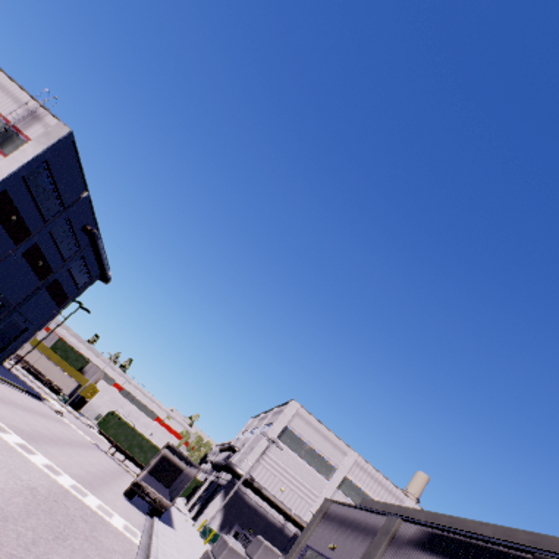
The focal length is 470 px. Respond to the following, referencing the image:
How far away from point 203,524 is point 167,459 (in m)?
6.57

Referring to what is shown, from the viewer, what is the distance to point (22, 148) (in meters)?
32.7

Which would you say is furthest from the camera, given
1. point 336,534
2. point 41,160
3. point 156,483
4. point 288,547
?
point 288,547

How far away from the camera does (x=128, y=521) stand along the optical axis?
2136 cm

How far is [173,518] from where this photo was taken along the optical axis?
34.4m

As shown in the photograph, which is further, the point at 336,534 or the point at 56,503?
the point at 336,534

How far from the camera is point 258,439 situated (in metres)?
48.2

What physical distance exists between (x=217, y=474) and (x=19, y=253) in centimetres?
3293

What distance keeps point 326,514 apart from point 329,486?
74.9ft

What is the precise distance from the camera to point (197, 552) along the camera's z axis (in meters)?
26.3

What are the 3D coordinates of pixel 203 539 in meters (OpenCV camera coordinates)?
(-6.03, 20.98, 36.03)

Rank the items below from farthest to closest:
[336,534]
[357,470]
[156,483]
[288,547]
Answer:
1. [357,470]
2. [288,547]
3. [156,483]
4. [336,534]

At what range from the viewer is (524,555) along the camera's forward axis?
1064cm

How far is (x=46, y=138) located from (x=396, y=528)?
31518 millimetres

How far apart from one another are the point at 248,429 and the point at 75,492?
46.2 m

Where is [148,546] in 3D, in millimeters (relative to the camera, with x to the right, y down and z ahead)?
(-5346, 11118, 18709)

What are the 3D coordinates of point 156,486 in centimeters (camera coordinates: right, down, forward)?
(-876, 1507, 3310)

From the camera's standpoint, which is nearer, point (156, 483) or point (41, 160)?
point (41, 160)

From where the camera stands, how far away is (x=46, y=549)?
34.7 feet

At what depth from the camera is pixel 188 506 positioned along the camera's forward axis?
55366 mm

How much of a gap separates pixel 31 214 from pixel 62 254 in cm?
861

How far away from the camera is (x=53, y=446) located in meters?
26.2

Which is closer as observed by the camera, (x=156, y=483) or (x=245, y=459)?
(x=156, y=483)
